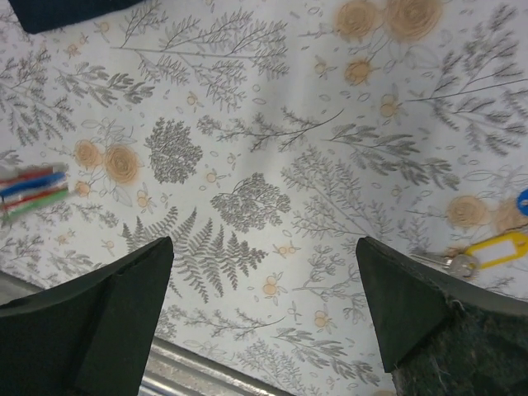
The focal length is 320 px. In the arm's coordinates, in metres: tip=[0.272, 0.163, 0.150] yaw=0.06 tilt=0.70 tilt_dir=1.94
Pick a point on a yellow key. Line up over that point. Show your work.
Yellow key: pixel (505, 247)
Spot straight below the gripper: (307, 188)
Gap right in the image: about 0.161 m
Gap up in the image: about -0.042 m
Image right, in the arm's axes = (cos(yaw), sin(yaw)) = (cos(0.06), sin(0.06)) = (0.998, 0.060)
Image up, in the arm's axes = (-sin(yaw), cos(yaw)) = (-0.060, 0.998)
Move = gap right * image right + gap up * image up = 0.161 * (0.998, 0.060) + (-0.042) * (-0.060, 0.998) = (0.163, -0.032) m
Target = tip + move = (0.272, 0.163) + (0.163, -0.032) = (0.435, 0.131) m
Length of the move = sqrt(0.163^2 + (-0.032)^2) = 0.166 m
Lined up before the move (within 0.02 m)? 0.166 >= 0.02, so no
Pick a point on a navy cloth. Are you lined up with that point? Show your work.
Navy cloth: pixel (39, 16)
Spot straight below the gripper: (307, 188)
Gap right in the image: about -0.239 m
Gap up in the image: about 0.152 m
Image right, in the arm's axes = (cos(yaw), sin(yaw)) = (cos(0.06), sin(0.06)) = (0.998, 0.060)
Image up, in the arm's axes = (-sin(yaw), cos(yaw)) = (-0.060, 0.998)
Move = gap right * image right + gap up * image up = -0.239 * (0.998, 0.060) + 0.152 * (-0.060, 0.998) = (-0.248, 0.137) m
Target = tip + move = (0.272, 0.163) + (-0.248, 0.137) = (0.024, 0.300) m
Length of the move = sqrt((-0.248)^2 + 0.137^2) = 0.283 m
Lined up (within 0.02 m)? 0.283 >= 0.02, so no
